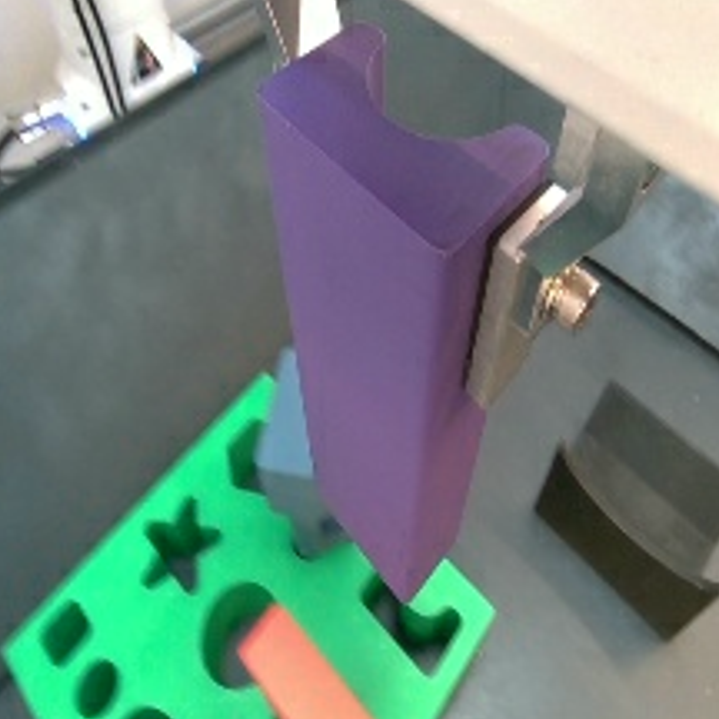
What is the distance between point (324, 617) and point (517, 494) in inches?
7.37

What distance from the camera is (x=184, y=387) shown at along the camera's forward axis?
0.433 meters

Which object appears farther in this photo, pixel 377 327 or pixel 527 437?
pixel 527 437

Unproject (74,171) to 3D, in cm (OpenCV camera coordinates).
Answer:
(-21.3, -10.5, 39.5)

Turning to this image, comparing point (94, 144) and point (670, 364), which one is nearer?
point (94, 144)

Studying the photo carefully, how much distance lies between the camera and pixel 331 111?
12.9 cm

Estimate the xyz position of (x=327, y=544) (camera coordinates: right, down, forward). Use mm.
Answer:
(-22, 96, 359)

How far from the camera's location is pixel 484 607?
33.9 centimetres

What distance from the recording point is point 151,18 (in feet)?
1.809

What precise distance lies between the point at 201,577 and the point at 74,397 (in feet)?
0.472

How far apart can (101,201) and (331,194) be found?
0.343 meters

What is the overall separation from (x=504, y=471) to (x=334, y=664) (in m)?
0.198

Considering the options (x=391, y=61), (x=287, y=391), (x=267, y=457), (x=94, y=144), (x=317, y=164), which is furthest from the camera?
(x=391, y=61)

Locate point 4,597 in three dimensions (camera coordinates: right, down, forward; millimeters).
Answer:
(-253, 128, 369)

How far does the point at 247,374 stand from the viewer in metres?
0.461

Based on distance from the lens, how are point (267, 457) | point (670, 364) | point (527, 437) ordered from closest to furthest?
point (267, 457) < point (527, 437) < point (670, 364)

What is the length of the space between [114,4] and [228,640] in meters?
0.461

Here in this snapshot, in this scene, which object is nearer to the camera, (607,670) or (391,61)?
(607,670)

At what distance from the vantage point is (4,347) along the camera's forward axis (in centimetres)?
37.1

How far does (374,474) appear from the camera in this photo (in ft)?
0.614

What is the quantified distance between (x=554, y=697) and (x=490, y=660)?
46mm

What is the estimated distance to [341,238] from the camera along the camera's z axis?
130mm

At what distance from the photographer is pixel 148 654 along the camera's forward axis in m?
0.331
